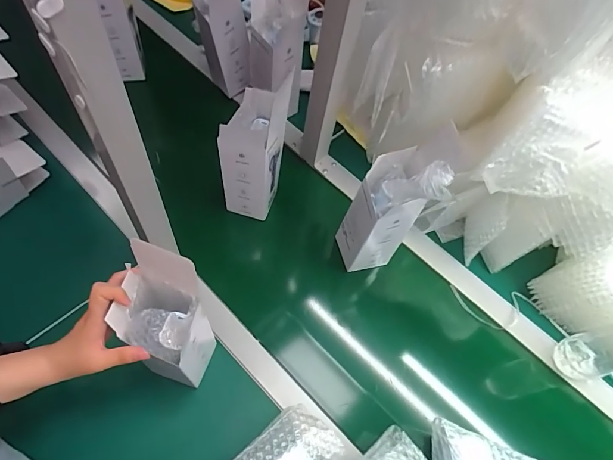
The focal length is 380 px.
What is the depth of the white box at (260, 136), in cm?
57.1
